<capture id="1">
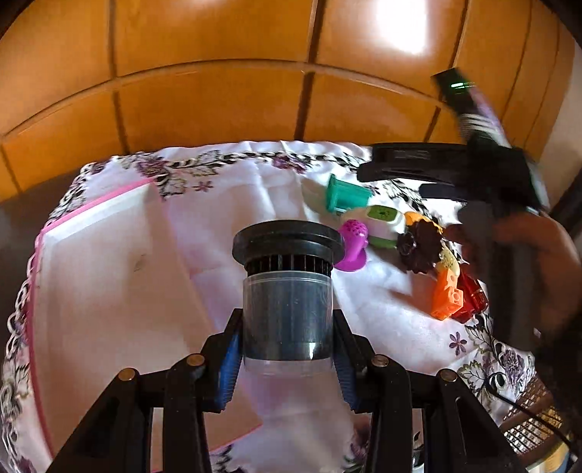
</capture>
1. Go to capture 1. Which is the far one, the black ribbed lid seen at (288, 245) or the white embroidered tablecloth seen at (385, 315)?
My answer is the white embroidered tablecloth.
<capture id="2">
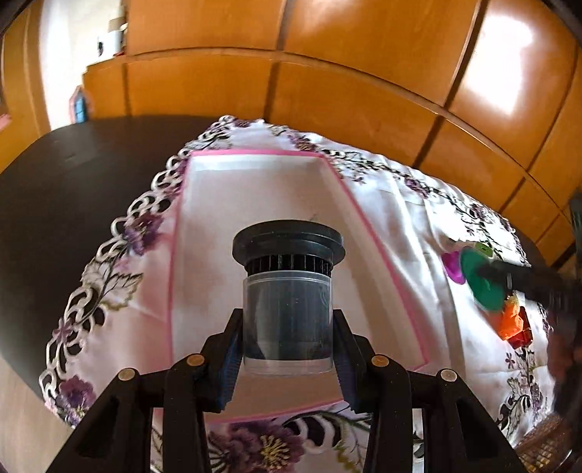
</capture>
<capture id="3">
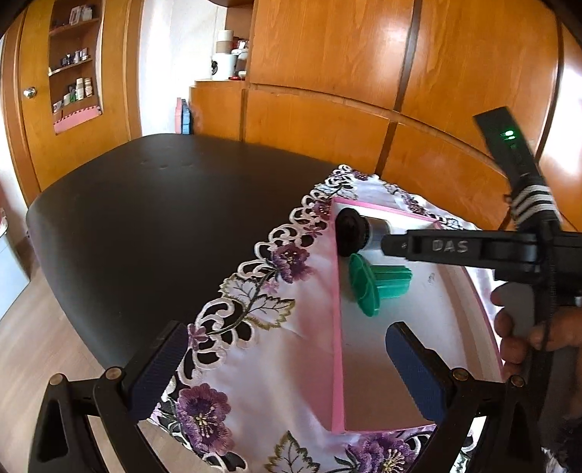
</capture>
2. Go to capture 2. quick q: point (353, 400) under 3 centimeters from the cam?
no
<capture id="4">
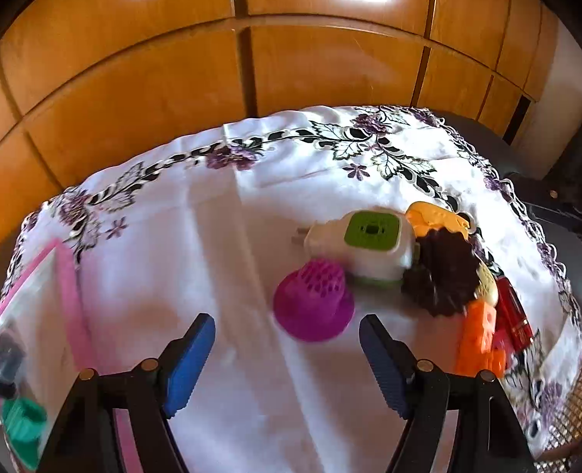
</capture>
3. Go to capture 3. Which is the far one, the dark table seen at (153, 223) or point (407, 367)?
The dark table seen at (153, 223) is more distant.
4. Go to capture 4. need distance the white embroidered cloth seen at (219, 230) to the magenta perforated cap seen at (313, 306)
It comes to 10.7 centimeters.
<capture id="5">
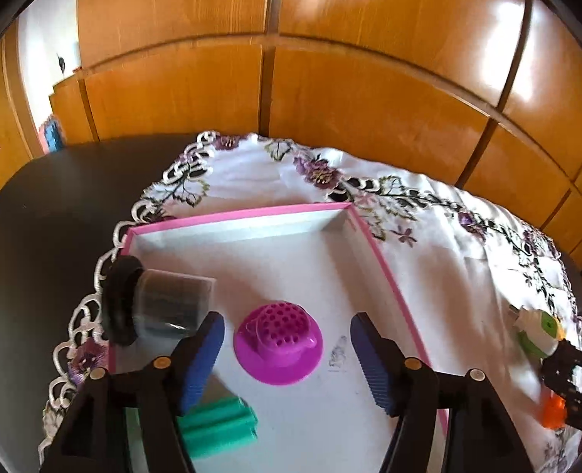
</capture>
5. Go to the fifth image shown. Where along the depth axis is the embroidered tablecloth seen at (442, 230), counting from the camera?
It's roughly 24.6 centimeters from the lens.
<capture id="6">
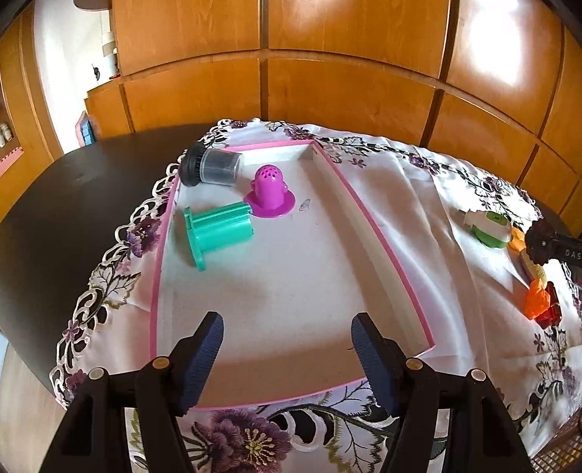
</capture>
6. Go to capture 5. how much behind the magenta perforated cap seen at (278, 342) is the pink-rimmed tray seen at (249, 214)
About 7.2 centimeters.
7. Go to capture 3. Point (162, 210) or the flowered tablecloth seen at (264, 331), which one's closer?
Looks like the flowered tablecloth seen at (264, 331).
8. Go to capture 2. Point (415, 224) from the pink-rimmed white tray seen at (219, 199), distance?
27.9 centimeters or so.
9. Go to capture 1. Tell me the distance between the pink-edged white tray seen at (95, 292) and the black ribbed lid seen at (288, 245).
That's roughly 21.6 centimeters.
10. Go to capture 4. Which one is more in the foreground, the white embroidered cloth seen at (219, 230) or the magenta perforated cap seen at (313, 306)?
The magenta perforated cap, by the look of it.
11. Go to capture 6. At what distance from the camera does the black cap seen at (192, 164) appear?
Approximately 25.4 centimeters.
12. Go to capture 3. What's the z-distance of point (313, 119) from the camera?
It's about 53.3 centimeters away.
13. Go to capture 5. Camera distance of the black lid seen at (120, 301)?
The black lid seen at (120, 301) sits about 9.6 centimeters away.
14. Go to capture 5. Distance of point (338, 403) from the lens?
That's 12.0 centimeters.
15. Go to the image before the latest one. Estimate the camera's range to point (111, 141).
The camera is 34.1 centimeters from point (111, 141).
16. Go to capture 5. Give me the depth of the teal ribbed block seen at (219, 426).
The teal ribbed block seen at (219, 426) sits about 8.0 centimeters away.
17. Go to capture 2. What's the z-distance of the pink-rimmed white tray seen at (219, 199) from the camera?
Somewhere near 26.5 centimeters.
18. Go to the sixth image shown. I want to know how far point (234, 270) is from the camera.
The camera is 20.2 centimeters from point (234, 270).
